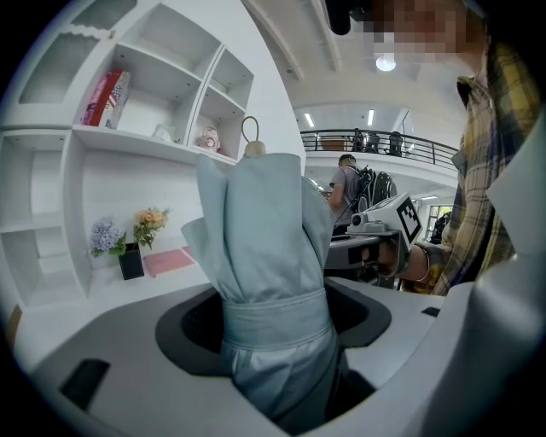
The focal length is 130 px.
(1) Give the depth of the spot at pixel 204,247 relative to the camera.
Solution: Roughly 7.9 cm.
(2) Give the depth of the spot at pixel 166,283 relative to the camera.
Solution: Roughly 36.5 cm.
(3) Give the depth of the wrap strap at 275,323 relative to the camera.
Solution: Roughly 6.8 cm.
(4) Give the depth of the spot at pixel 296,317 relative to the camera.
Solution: Roughly 7.0 cm.
